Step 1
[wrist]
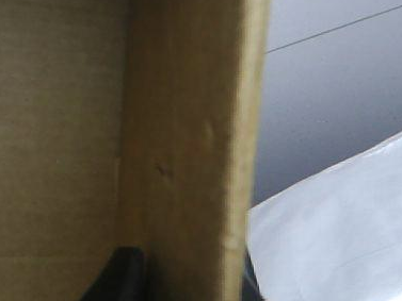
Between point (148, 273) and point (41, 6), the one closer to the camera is point (148, 273).
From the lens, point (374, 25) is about 0.61 m away.
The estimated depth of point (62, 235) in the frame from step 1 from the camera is 0.17 m.
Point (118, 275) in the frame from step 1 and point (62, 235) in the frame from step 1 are 0.07 m apart.
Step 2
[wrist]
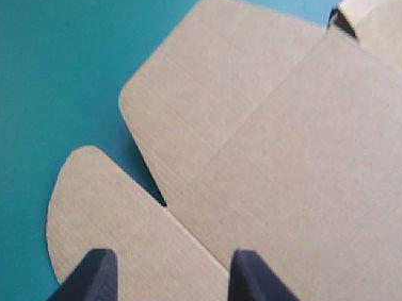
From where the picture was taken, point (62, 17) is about 0.52 m away.
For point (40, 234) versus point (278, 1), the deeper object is point (278, 1).
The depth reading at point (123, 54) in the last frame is 0.50 m.
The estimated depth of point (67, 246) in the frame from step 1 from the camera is 0.17 m.
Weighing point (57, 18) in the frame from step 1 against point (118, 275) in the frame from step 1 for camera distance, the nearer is point (118, 275) in the frame from step 1.
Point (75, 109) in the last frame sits 0.47 m from the camera.
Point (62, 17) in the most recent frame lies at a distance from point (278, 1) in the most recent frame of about 0.22 m.
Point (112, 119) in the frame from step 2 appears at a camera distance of 0.46 m.
